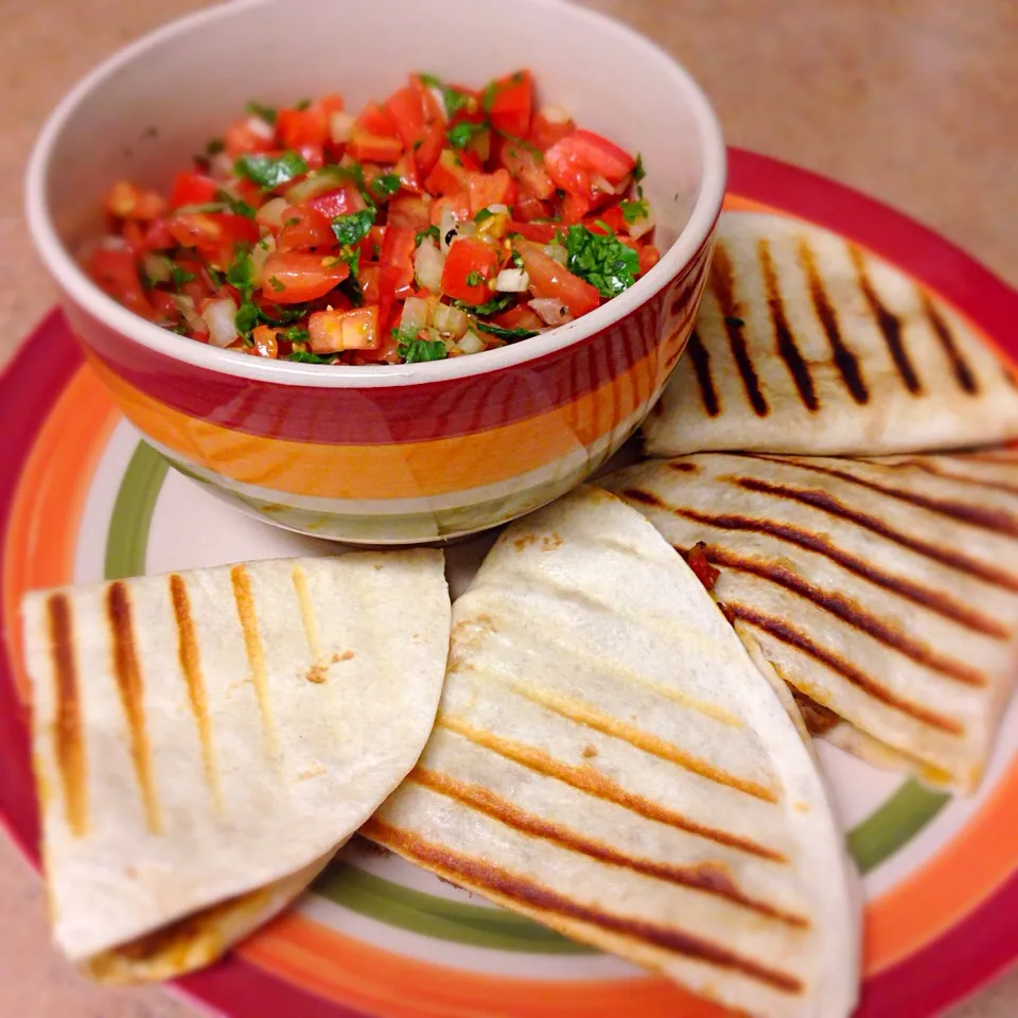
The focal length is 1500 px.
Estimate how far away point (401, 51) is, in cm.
38.8
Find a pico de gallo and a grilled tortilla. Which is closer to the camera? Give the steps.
Pico de gallo: at (384, 228), depth ≈ 35.1 cm
Grilled tortilla: at (221, 741), depth ≈ 30.5 cm
Comparison: 30.5 < 35.1
Answer: grilled tortilla
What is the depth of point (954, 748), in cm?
31.0
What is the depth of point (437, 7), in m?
0.38
